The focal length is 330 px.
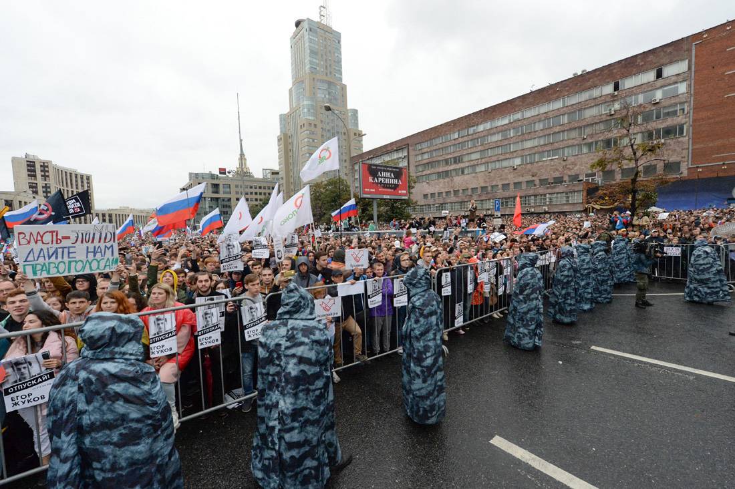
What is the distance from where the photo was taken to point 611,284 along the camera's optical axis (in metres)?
9.12

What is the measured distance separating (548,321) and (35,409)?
27.2 feet

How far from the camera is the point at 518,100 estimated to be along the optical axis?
49469 mm

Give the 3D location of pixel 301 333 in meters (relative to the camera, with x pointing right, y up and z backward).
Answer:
(-0.50, -0.68, -2.49)

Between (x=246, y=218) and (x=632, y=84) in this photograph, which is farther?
(x=632, y=84)

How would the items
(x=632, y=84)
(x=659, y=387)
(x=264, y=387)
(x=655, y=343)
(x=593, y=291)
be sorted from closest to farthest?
(x=264, y=387) → (x=659, y=387) → (x=655, y=343) → (x=593, y=291) → (x=632, y=84)

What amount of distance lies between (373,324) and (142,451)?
4.12 m

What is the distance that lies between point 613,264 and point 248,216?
1246 centimetres

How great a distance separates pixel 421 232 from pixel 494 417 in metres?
17.0

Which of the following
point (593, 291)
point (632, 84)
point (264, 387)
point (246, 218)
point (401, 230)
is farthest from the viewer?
point (632, 84)

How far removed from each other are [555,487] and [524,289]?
11.0 ft

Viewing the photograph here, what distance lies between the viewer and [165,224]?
966 centimetres

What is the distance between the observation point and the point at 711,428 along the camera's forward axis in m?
3.45

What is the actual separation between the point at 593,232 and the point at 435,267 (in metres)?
19.4

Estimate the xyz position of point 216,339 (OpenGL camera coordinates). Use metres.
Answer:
(-1.86, -1.17, -4.05)

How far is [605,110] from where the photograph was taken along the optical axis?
40.5m

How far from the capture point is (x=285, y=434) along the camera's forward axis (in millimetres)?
2469

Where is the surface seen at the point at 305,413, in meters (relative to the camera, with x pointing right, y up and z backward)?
(-0.47, -1.29, -2.51)

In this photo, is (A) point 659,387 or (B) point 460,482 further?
(A) point 659,387

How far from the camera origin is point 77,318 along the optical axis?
3969 millimetres

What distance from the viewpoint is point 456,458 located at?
3.15 m

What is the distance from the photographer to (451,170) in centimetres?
6034

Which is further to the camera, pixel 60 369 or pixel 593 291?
pixel 593 291
